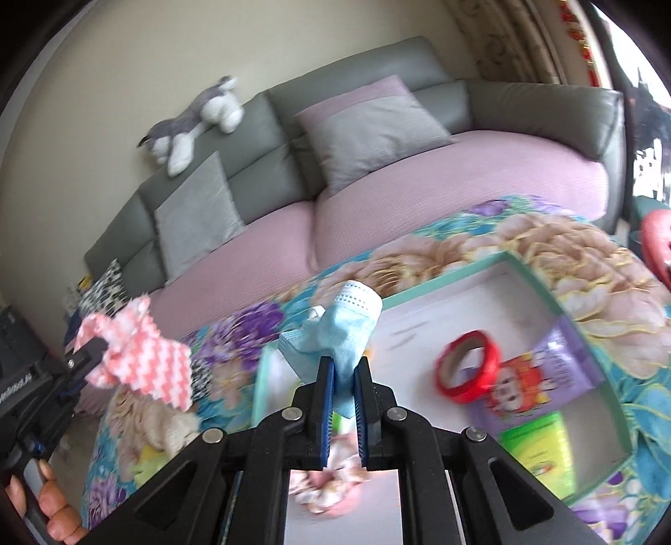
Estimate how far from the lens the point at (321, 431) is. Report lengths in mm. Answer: 70
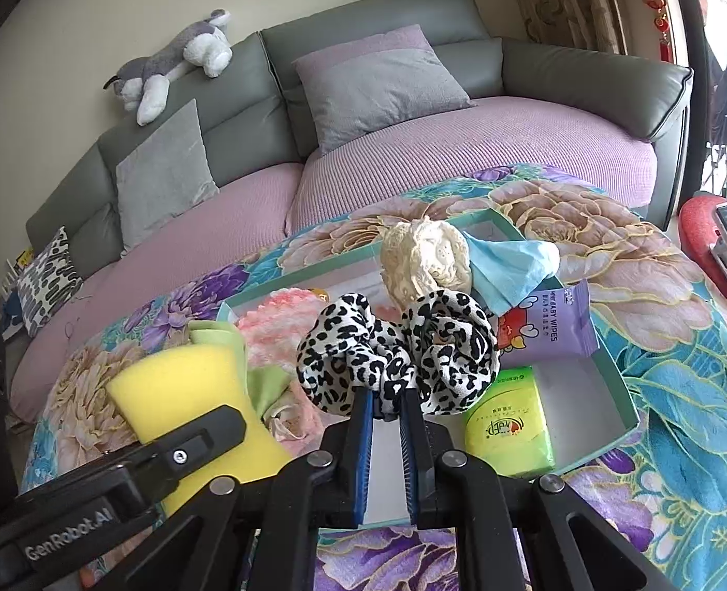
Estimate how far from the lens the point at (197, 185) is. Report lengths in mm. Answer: 801
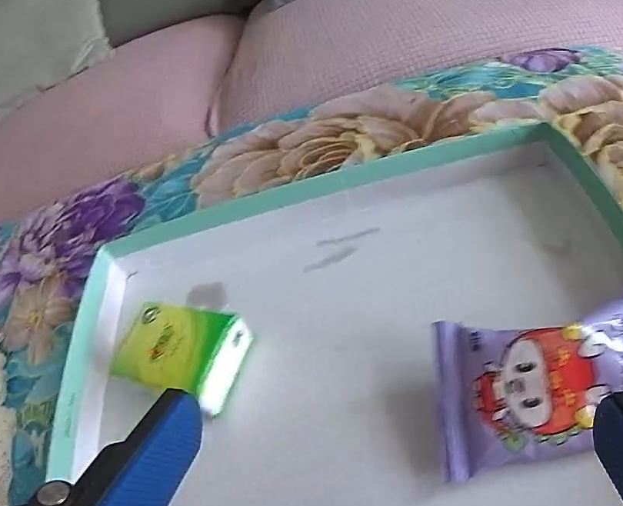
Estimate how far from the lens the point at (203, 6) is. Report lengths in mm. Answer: 861
